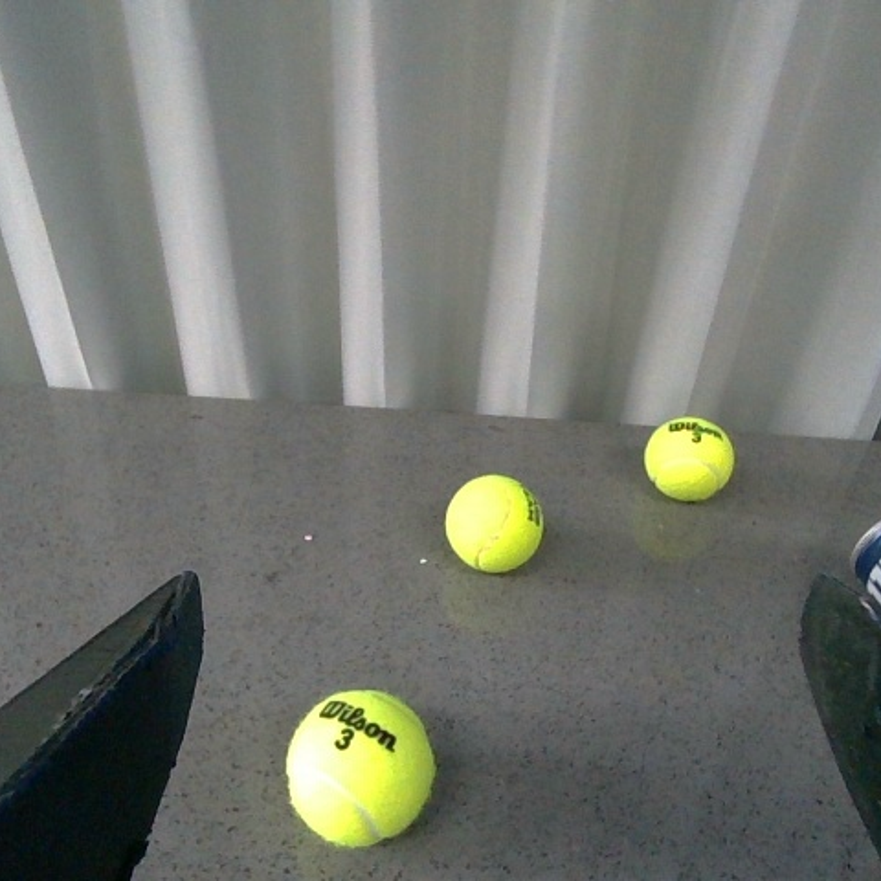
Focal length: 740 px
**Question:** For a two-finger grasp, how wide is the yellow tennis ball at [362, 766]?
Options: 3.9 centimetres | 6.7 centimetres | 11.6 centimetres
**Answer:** 6.7 centimetres

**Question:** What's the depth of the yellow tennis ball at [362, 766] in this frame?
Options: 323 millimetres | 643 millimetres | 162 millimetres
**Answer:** 323 millimetres

